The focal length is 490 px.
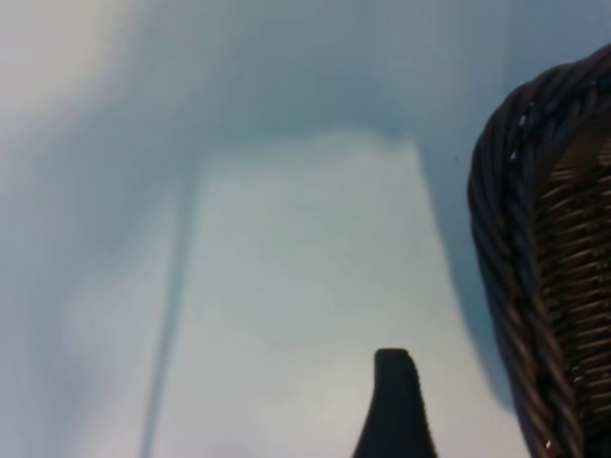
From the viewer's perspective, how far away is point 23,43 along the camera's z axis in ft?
0.628

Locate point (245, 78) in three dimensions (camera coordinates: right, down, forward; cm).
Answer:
(-2.5, -5.2, 18.8)

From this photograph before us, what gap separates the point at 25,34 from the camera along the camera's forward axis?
0.190 metres

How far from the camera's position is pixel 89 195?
19.7 cm

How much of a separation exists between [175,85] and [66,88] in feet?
0.140

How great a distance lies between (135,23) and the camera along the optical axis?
0.188m

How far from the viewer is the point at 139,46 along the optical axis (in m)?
0.189

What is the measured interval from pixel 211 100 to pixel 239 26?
29 mm

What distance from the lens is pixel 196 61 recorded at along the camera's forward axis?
18.9 cm

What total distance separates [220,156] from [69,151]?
0.060 m

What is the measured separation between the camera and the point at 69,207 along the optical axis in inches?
7.81

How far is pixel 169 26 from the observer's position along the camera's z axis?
0.188m

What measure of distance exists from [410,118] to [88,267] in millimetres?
141

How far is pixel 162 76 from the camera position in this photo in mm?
190

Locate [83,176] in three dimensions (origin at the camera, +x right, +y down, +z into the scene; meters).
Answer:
(-0.090, -0.016, 0.197)

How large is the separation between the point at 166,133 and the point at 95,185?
36 mm

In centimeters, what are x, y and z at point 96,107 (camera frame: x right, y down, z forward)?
(-8.3, -4.2, 19.3)
